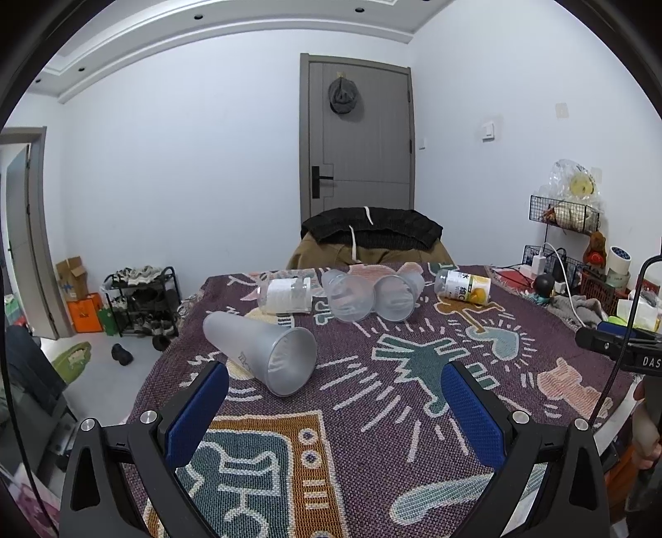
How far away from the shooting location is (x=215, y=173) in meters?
1.524

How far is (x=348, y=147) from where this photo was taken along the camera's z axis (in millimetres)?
1638

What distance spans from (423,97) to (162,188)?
2039 millimetres

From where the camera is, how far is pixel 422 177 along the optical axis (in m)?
1.689

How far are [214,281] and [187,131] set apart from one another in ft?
5.071

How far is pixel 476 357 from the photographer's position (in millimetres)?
346

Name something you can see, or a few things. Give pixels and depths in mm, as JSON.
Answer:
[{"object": "brown pants", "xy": [370, 231], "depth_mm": 859}, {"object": "grey door", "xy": [360, 137], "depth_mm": 1622}, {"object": "patterned blanket", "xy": [372, 455], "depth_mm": 212}, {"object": "frosted cup", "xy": [262, 352], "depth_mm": 265}, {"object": "white label", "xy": [286, 295], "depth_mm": 467}, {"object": "yellow fruit label", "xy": [465, 287], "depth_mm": 504}]

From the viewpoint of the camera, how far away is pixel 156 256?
1623mm

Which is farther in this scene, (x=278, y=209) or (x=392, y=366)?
(x=278, y=209)

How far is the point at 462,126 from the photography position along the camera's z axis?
113.1cm

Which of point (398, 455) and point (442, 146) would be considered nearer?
point (398, 455)

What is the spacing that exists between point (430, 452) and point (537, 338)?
34.1 cm

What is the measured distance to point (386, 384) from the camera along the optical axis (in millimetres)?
310

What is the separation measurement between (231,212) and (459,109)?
165.3cm

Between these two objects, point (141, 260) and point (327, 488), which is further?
point (141, 260)

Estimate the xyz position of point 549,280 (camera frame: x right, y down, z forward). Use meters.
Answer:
(0.521, -0.017, 0.451)

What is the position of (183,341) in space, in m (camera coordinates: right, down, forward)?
(-0.234, 0.084, 0.341)

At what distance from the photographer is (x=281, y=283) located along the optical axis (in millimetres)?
474
